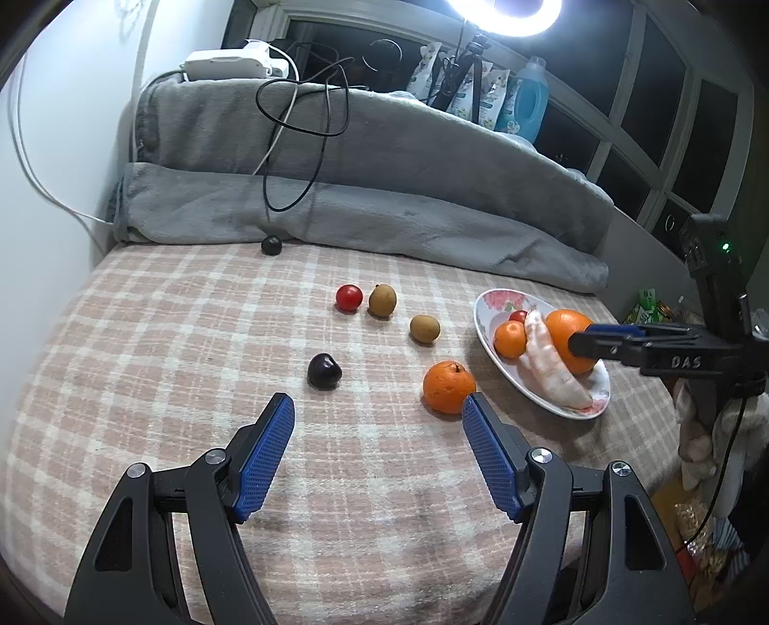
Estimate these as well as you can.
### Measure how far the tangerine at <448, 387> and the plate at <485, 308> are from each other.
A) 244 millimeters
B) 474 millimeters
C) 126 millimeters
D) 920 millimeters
C

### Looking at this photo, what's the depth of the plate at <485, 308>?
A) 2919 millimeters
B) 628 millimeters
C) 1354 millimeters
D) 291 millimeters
D

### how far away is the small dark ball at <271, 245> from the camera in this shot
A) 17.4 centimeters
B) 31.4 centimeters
B

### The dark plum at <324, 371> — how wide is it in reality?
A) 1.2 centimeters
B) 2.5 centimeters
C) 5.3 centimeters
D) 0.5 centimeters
B

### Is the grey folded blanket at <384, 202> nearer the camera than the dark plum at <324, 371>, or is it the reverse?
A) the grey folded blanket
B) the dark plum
B

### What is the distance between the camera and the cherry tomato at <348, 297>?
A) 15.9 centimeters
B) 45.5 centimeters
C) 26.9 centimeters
C

